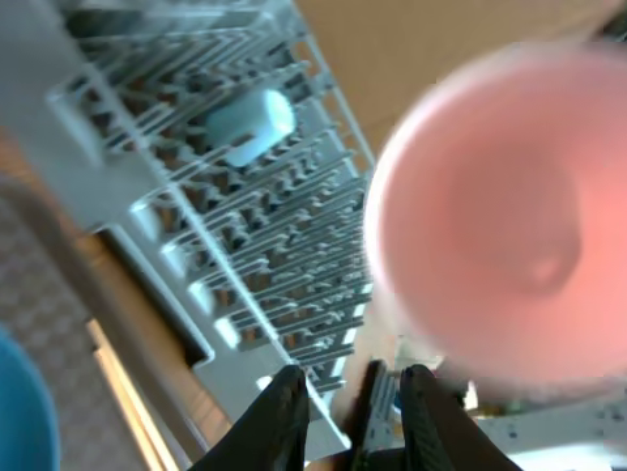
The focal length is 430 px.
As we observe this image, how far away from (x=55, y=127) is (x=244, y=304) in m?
0.19

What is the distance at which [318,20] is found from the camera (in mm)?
842

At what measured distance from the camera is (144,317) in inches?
15.38

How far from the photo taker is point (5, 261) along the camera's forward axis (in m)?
0.32

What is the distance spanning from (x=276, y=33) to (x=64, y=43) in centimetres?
47.0

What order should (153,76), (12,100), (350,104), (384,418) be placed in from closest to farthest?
1. (12,100)
2. (153,76)
3. (384,418)
4. (350,104)

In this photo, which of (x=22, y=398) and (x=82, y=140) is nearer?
(x=22, y=398)

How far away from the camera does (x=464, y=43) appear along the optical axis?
0.77 meters

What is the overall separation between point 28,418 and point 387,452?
1.387 ft

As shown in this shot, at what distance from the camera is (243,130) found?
1.635ft

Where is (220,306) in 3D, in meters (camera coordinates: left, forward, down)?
(0.081, 0.382, 0.062)

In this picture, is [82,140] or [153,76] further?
[153,76]

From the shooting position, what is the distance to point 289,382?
0.274ft

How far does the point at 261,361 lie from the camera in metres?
0.39

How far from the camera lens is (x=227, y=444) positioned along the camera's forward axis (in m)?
0.06

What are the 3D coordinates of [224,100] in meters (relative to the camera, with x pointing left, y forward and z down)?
(0.105, 0.516, -0.161)

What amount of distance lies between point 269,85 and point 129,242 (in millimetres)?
474
